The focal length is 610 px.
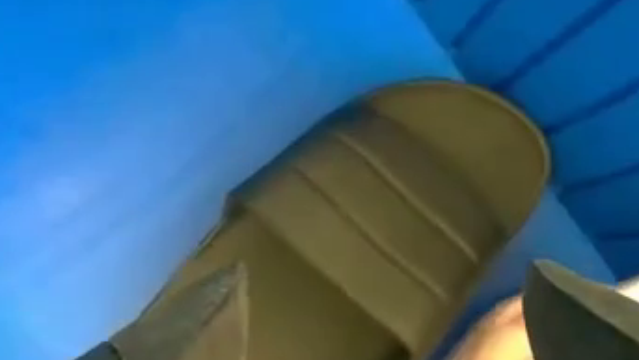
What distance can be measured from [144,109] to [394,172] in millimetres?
124

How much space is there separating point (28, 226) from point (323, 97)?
0.148 m

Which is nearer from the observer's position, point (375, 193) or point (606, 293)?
point (606, 293)

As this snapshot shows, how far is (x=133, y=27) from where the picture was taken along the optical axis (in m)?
0.297

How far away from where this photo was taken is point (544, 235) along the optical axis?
0.295m

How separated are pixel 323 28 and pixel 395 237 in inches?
4.65

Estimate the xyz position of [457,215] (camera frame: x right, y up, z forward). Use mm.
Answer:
(58, -15, 254)

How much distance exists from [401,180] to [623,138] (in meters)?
0.090

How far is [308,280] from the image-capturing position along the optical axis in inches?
10.35

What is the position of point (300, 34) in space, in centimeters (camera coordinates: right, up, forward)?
(-0.9, 7.2, 30.3)

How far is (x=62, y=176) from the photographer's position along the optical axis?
0.927ft

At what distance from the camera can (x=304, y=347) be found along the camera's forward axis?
0.261m

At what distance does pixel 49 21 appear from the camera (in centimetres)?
29.4

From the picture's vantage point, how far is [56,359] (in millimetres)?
268

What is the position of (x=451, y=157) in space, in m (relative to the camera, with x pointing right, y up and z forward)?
(0.058, 0.010, 0.263)

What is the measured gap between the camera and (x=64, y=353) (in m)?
0.269

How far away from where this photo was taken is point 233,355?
0.095 meters

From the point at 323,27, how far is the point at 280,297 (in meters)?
0.135

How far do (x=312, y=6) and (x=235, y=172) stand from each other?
9.3cm

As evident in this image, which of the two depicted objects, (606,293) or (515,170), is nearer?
(606,293)
